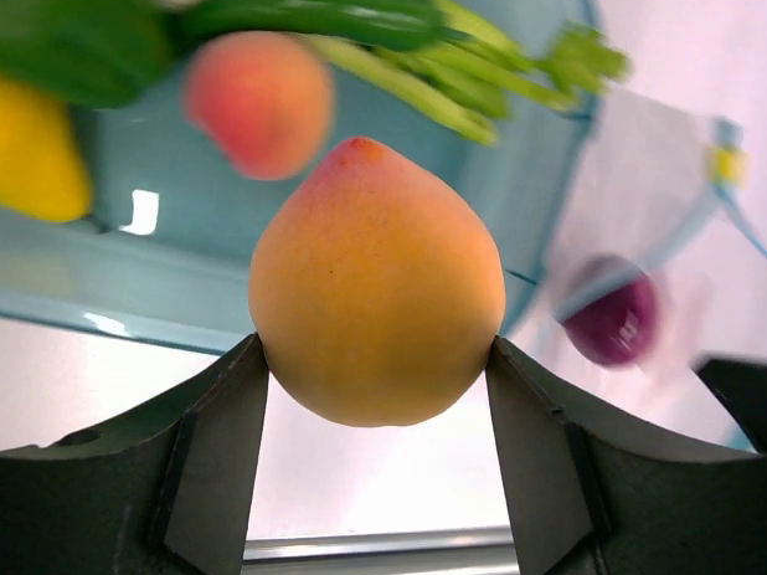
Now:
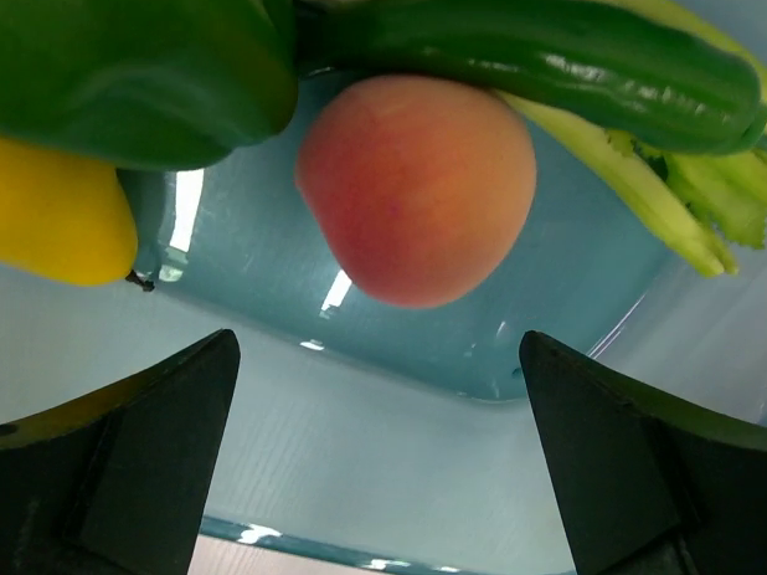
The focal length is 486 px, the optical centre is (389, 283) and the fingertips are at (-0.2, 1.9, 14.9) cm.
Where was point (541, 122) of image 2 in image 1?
[337, 60]
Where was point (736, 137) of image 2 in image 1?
[431, 30]
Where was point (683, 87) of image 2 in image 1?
[387, 6]
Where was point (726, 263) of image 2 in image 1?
[490, 131]
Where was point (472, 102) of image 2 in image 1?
[278, 40]
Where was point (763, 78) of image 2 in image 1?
out of view
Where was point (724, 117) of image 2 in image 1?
[418, 21]
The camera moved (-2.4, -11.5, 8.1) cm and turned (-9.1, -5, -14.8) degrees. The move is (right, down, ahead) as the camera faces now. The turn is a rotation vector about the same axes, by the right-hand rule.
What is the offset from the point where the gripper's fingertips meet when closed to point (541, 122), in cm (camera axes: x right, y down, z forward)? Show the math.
Match in image 1: (337, 60)
Lens distortion: small
With the camera's turn undone = (337, 60) rotated by (9.1, 5, 14.8) degrees = (451, -42)
Shift in y = -42 - 122 = -164 px
Pixels from centre = -42 - 283 = -325 px
Depth = (focal length · move down - pixels from centre · move ahead) / shift = (486 · (-11.5) - (-325) · 8.1) / (-164) = (-5589 - (-2632.5)) / (-164) = -2956.5 / (-164) = 18.0 cm
Right of the camera = (x - centre x) · depth / focal length = (541 - 389) · 18.0 / 486 = 5.6 cm
Down from the camera = (y - centre y) · depth / focal length = (122 - 283) · 18.0 / 486 = -6.0 cm
From the fingertips = (right, down, depth) - fingertips = (5.6, -6.0, 18.0) - (-0.2, 1.9, 14.9) = (5.8, -7.9, 3.1) cm
Is that point where the fingertips would close? no
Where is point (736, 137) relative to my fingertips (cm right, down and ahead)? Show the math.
Match in image 1: (431, 30)
Lens distortion: small
With the camera's turn undone = (431, 30) rotated by (9.1, 5, 14.8) degrees = (563, -55)
Shift in y = -55 - 137 = -192 px
Pixels from centre = -55 - 283 = -338 px
Depth = (focal length · move down - pixels from centre · move ahead) / shift = (486 · (-11.5) - (-338) · 8.1) / (-192) = (-5589 - (-2737.8)) / (-192) = -2851.2 / (-192) = 14.8 cm
Right of the camera ≈ 10.8 cm
Down from the camera ≈ -4.5 cm
From the fingertips = (right, down, depth) - fingertips = (10.8, -4.5, 14.8) - (-0.2, 1.9, 14.9) = (11.0, -6.4, -0.1) cm
Is that point where the fingertips would close? no
